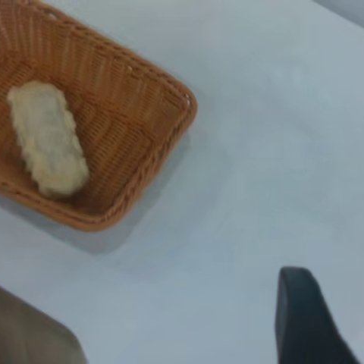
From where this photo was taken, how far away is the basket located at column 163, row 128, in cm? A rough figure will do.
53 cm
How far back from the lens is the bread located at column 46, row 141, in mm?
497 mm
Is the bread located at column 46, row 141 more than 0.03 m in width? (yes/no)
Yes
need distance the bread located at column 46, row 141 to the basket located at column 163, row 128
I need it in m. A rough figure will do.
0.13 m
